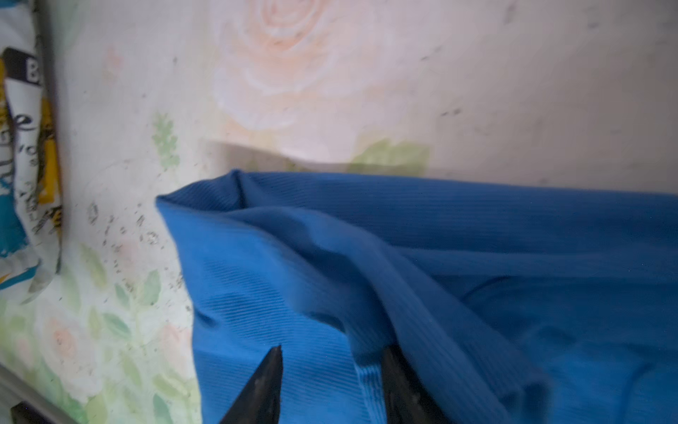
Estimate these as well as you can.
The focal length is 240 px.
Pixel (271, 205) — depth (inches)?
~5.0 inches

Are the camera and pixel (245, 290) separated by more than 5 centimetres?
yes

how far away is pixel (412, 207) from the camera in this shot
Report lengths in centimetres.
~10.9 centimetres

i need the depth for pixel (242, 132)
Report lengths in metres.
~0.141 metres

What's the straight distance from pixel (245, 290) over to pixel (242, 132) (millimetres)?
~85 millimetres

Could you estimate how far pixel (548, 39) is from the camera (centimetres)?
~9.0 centimetres

